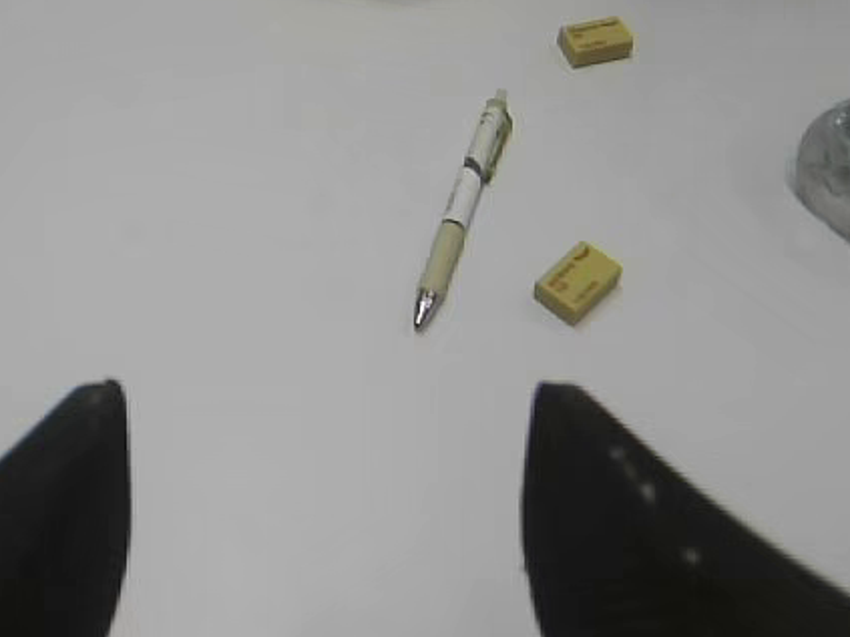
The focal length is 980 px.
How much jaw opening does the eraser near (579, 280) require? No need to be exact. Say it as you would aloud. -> two centimetres
